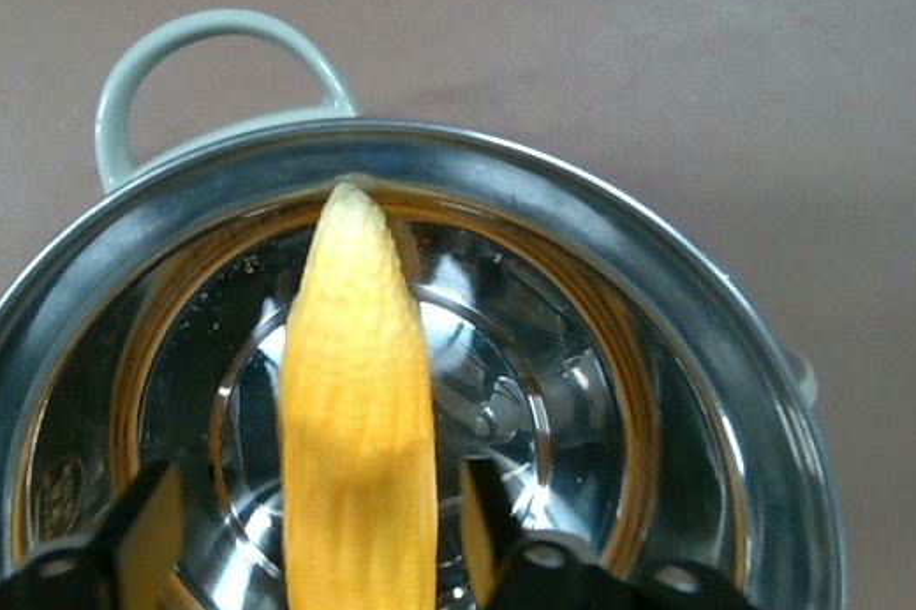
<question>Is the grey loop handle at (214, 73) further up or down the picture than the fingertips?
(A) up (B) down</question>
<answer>(A)</answer>
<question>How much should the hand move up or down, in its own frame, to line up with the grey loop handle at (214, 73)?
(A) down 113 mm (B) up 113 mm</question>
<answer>(B)</answer>
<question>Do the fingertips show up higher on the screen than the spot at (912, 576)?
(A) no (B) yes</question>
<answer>(B)</answer>
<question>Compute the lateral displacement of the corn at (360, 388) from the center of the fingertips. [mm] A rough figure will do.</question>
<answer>right 9 mm</answer>
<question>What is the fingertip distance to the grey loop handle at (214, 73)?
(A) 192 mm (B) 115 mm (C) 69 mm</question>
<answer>(A)</answer>
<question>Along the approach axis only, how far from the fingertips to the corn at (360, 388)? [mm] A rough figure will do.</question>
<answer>7 mm</answer>
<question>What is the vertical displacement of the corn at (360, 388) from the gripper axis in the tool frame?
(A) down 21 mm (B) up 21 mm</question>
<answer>(B)</answer>
